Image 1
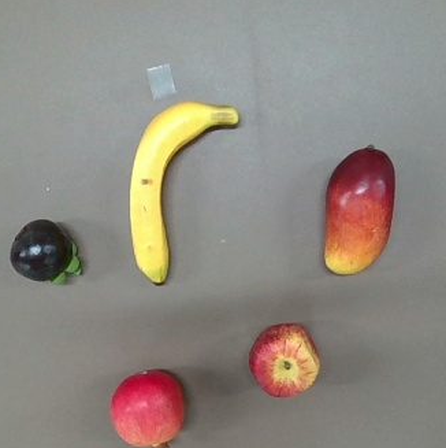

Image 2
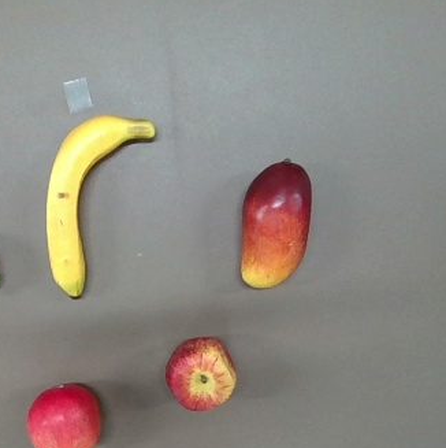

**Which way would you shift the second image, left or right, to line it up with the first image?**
right

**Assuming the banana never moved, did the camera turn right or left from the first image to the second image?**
right

